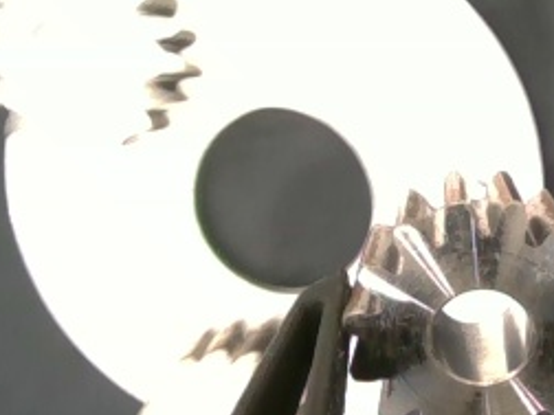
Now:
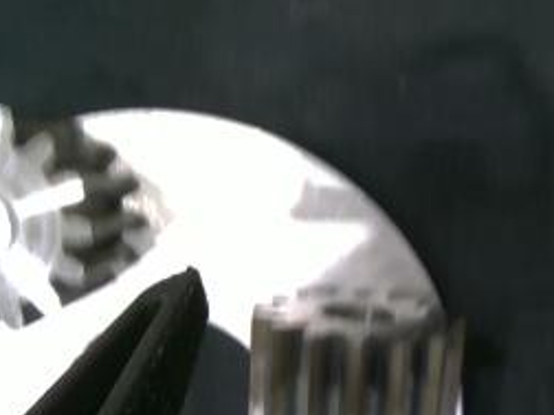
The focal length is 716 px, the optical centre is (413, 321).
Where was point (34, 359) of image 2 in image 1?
[150, 195]
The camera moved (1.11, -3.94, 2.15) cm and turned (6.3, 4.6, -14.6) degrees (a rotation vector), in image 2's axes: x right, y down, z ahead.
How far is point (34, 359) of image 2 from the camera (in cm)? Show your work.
Match in image 1: (150, 195)
Lens distortion: small
With the camera's turn undone = (150, 195) rotated by (-6.3, -4.6, 14.6) degrees = (120, 201)
Disparity in y = 201 - 359 = -158 px
Pixels from centre = 201 - 321 = -120 px
Depth = (focal length × move down - pixels from centre × move ahead) / disparity = (716 × (-3.94) - (-120) × 2.15) / (-158) = (-2821.04 - (-258)) / (-158) = -2563.04 / (-158) = 16.2 cm
